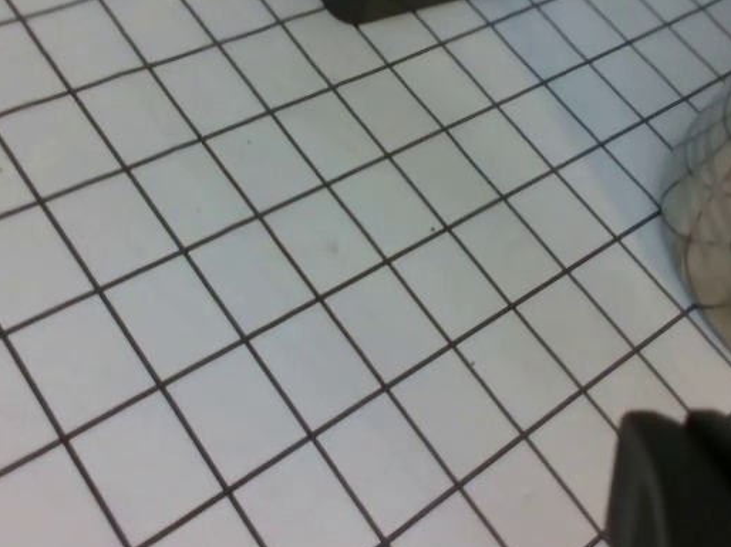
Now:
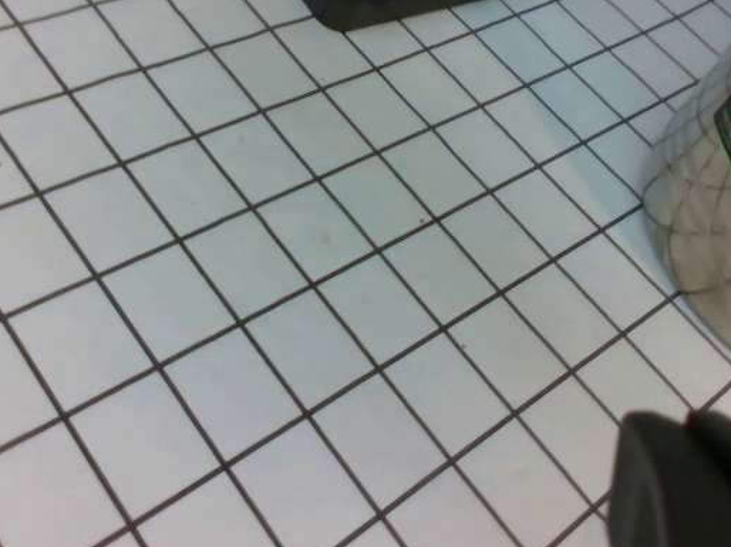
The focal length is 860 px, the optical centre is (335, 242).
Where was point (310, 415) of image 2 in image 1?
[315, 437]
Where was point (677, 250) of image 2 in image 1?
[695, 262]
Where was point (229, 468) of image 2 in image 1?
[232, 493]
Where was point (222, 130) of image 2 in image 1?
[229, 132]
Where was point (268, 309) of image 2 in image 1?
[273, 324]
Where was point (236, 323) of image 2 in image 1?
[241, 339]
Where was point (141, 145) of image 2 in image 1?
[146, 149]
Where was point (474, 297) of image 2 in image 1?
[484, 311]
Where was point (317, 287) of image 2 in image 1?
[324, 301]
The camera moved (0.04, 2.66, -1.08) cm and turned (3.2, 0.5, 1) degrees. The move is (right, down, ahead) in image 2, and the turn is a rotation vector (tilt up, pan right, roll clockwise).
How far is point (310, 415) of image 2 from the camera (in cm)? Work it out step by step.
Match in image 1: (315, 437)
Lens distortion: small
Without the rotation = (315, 437) rotated by (-3.2, -0.5, -1) degrees = (311, 489)
Parallax in y = 489 − 415 = 74 px
Pixels from centre = 489 − 242 = 247 px
Depth = (focal length × move down − pixels from centre × move ahead) / parallax = (860 × 2.66 − 247 × (-1.08)) / 74 = (2287.6 − (-266.76)) / 74 = 2554.36 / 74 = 34.5 cm
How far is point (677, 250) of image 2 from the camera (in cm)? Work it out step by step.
Match in image 1: (695, 262)
Lens distortion: small
Without the rotation = (695, 262) rotated by (-3.2, -0.5, -1) degrees = (688, 304)
Parallax in y = 304 − 250 = 54 px
Pixels from centre = 304 − 242 = 62 px
Depth = (focal length × move down − pixels from centre × move ahead) / parallax = (860 × 2.66 − 62 × (-1.08)) / 54 = (2287.6 − (-66.96)) / 54 = 2354.56 / 54 = 43.6 cm
